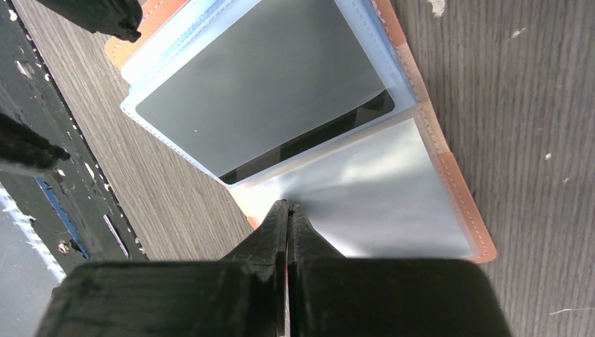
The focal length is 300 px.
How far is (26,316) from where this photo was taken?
0.35 meters

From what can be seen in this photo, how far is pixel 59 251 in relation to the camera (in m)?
0.25

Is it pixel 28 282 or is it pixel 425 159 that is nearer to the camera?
pixel 425 159

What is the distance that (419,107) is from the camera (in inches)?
4.22

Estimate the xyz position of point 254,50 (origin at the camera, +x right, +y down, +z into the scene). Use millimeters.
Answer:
(-13, -39, 96)

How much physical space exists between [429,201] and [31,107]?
0.23 m

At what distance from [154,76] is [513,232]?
0.503 ft

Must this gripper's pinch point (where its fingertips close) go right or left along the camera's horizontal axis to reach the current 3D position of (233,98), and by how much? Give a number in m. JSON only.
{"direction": "left", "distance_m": 0.019}

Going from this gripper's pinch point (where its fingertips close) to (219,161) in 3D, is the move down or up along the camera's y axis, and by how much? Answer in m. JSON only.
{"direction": "up", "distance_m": 0.023}

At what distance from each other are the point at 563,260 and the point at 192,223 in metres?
0.18

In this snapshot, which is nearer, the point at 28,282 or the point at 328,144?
the point at 328,144

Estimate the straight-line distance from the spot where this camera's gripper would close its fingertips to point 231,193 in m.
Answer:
0.03

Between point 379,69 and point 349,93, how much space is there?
0.040 feet

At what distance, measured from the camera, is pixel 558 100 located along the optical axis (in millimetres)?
98

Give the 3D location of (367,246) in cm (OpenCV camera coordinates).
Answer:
(3.4, 3.4, 13.8)

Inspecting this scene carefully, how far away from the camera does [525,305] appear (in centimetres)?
13.8

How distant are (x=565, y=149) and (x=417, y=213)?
5.4 cm

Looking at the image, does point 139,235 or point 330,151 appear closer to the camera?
point 330,151

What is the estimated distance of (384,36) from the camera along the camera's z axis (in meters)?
0.09

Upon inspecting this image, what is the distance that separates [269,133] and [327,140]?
2.3 centimetres

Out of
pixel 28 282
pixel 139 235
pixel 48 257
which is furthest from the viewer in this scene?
pixel 28 282

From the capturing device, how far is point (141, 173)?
0.18 m

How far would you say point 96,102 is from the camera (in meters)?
0.16

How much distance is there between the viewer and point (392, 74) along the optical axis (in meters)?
0.10

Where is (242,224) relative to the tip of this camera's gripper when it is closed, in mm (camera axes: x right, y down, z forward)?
(-26, 11, 22)

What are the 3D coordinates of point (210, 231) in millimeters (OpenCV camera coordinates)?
(-51, 36, 183)

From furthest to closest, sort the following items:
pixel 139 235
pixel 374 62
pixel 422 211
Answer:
1. pixel 139 235
2. pixel 422 211
3. pixel 374 62
